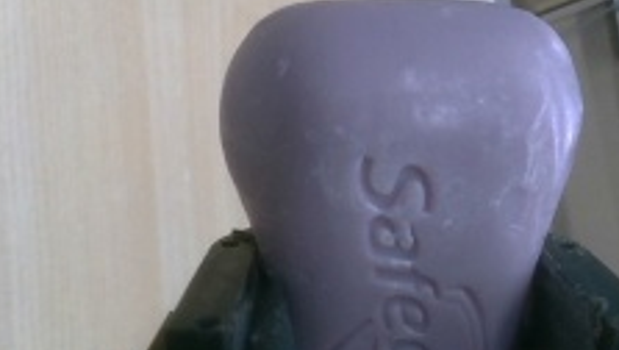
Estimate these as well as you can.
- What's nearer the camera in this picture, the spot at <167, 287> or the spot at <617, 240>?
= spot at <167, 287>
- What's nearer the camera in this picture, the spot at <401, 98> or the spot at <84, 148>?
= spot at <401, 98>
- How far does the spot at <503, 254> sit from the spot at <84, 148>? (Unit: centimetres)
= 16.2
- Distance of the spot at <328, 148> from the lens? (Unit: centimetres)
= 6.8
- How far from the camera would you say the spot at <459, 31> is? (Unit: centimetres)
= 7.1
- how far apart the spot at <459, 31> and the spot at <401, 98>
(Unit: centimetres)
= 1.1
